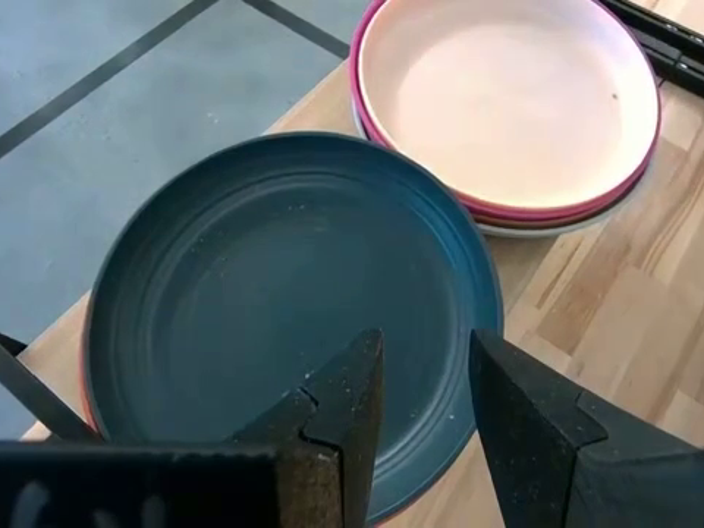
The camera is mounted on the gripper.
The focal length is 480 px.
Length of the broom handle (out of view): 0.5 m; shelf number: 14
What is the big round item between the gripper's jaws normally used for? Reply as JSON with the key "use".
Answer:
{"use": "serving and eating food"}
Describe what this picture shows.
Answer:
Black gripper jaws are held over a large dark blue-grey plate on a wooden surface, next to a stack of dishes with a pale pink one on top.
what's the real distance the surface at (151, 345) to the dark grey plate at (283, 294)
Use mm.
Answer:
67 millimeters
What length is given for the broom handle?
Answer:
0.5 m
